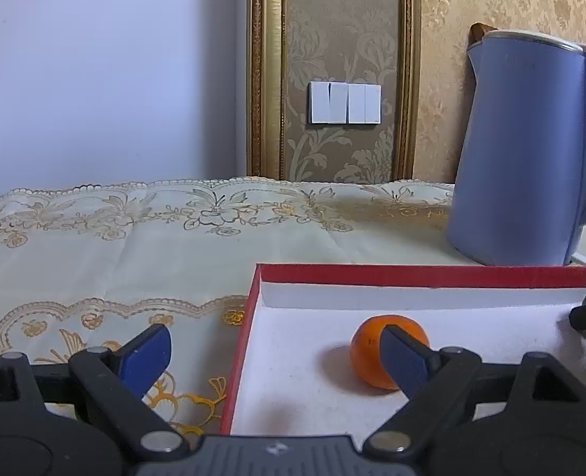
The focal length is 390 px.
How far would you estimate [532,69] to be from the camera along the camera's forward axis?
27.8 cm

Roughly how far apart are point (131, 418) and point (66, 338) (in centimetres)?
21.0

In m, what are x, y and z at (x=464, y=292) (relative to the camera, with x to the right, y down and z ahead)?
(0.130, 0.041, 0.275)

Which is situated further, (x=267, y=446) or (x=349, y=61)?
(x=349, y=61)

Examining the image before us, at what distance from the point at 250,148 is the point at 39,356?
62.9 cm

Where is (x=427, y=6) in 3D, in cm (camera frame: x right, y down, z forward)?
(35.5, -59.7, 84.1)

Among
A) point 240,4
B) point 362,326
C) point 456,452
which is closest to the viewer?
point 456,452

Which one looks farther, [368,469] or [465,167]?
[465,167]

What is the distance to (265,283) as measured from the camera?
27.6 cm

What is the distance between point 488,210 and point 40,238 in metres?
0.468

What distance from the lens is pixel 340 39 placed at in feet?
2.484

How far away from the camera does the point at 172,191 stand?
20.12 inches

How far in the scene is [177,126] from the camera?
80.2cm

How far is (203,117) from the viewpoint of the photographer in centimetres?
81.4

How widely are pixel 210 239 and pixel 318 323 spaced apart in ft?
0.536

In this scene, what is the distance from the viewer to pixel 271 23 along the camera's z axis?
0.683 meters

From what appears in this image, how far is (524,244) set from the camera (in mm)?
327

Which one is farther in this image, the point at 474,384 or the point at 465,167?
the point at 465,167

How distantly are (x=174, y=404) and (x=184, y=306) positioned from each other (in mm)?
98

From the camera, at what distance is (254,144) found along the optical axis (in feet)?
2.537

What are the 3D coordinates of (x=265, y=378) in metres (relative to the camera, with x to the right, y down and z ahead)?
(-0.015, 0.081, 0.215)

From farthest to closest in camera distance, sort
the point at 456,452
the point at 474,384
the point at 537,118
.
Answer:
1. the point at 537,118
2. the point at 474,384
3. the point at 456,452

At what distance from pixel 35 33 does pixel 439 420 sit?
90.9 centimetres
